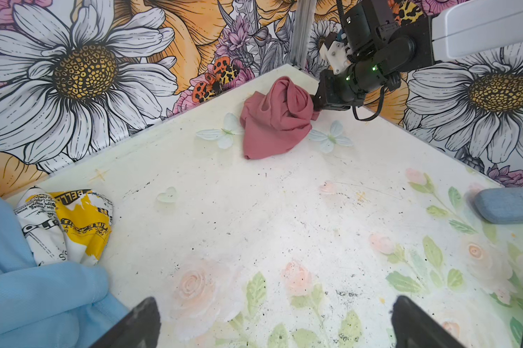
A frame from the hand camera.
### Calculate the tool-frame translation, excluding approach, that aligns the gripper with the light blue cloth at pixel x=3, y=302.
The alignment correction needed for the light blue cloth at pixel x=3, y=302 in the gripper's own frame is 25.4 centimetres left and 10.9 centimetres down.

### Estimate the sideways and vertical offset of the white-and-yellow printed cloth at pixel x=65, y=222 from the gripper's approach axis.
Move the gripper 27.7 centimetres left and 10.3 centimetres down.

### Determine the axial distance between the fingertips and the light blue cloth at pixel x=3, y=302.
9.0 centimetres along the approach axis.

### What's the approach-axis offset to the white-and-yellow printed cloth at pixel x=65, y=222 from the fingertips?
Looks like 19.7 centimetres.

